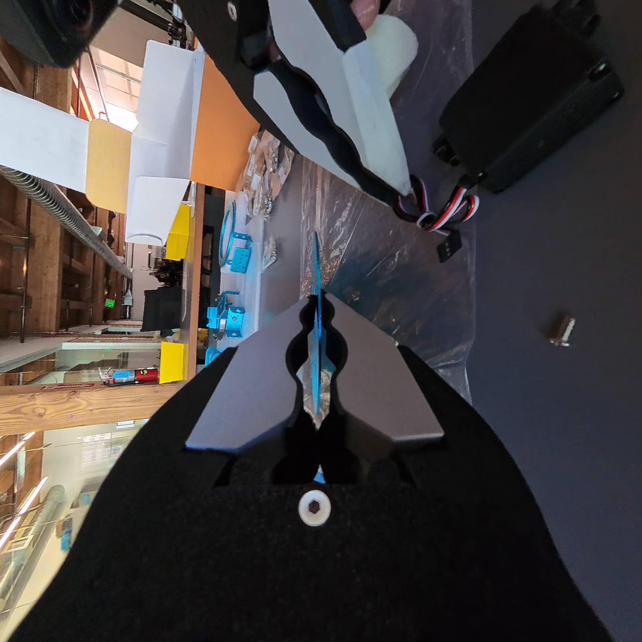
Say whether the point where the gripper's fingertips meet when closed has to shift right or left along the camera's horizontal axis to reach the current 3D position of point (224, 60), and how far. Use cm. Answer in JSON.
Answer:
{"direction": "left", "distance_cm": 5.3}

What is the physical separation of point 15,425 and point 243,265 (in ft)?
8.503

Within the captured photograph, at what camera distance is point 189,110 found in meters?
0.590

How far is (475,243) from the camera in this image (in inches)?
4.73

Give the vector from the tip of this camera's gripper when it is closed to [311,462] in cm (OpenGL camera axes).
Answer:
(-0.6, -11.0, -2.9)

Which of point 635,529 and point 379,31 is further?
point 379,31

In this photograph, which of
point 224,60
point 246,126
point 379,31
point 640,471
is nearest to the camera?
point 640,471

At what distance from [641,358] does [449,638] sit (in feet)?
0.300

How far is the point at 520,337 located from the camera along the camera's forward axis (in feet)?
0.341

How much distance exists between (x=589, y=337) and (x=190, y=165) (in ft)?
1.992

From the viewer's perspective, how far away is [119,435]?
146.05 inches

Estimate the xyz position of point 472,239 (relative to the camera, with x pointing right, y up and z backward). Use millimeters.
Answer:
(69, 37, -122)

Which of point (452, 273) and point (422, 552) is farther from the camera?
point (452, 273)

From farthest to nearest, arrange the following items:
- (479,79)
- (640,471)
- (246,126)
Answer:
1. (246,126)
2. (479,79)
3. (640,471)

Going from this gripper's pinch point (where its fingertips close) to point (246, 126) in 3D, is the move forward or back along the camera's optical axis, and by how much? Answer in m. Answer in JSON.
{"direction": "forward", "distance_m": 0.254}

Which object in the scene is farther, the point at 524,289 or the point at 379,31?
the point at 379,31

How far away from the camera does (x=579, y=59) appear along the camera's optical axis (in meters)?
0.077

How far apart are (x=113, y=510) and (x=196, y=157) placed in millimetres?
532

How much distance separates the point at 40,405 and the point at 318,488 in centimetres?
279.7

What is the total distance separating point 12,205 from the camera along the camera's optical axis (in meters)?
4.851

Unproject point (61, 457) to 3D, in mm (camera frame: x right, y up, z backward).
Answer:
(-3707, -1957, -3850)

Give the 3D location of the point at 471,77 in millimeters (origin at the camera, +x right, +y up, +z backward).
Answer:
(58, 94, -104)

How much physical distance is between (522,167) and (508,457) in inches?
3.94

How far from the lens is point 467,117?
10.5 centimetres

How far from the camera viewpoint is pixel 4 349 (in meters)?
3.946

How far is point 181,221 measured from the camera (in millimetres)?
1414

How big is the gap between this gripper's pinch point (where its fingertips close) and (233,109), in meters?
0.384
